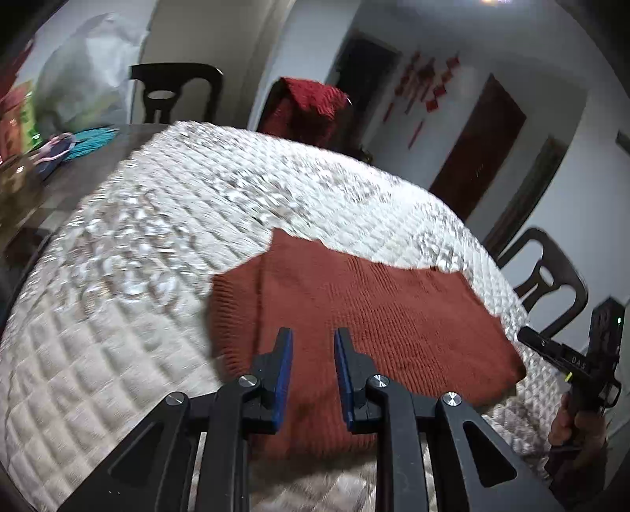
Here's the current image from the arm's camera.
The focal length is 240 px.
| the spot at pixel x=369, y=103 camera distance (metres) | 2.93 |
| camera range gap the spot at pixel x=377, y=133 over the spot at pixel x=220, y=153 (metres) | 2.62 |
| the spot at pixel x=133, y=334 range from camera (metres) | 0.13 |
| distance camera to the spot at pixel x=350, y=63 (metres) | 2.42 |
| range the spot at pixel x=220, y=153 to the spot at pixel x=377, y=133 (metres) | 3.36 |
| depth reading for the spot at pixel x=300, y=266 (metres) | 0.21 |
